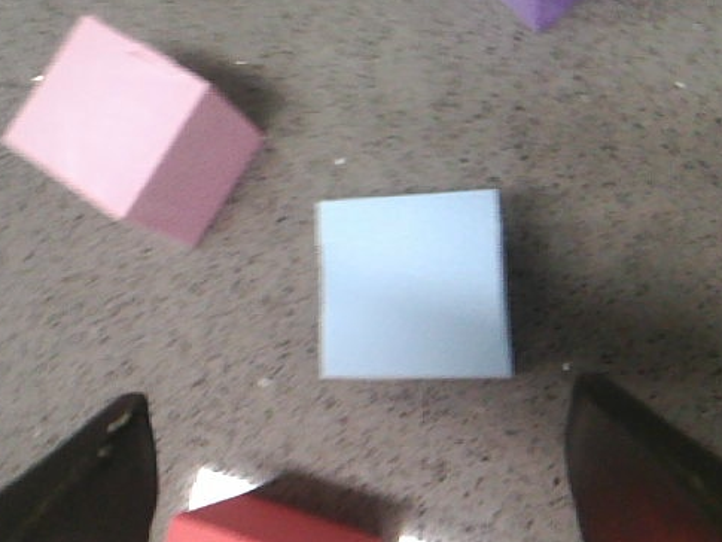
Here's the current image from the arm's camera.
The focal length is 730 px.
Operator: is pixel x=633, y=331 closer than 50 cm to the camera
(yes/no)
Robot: yes
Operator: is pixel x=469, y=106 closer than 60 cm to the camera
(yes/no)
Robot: yes
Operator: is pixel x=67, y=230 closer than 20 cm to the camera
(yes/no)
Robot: no
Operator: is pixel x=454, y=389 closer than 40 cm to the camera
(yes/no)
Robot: yes
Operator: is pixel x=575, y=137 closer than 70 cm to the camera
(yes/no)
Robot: yes
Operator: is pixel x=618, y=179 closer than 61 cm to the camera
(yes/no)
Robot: yes
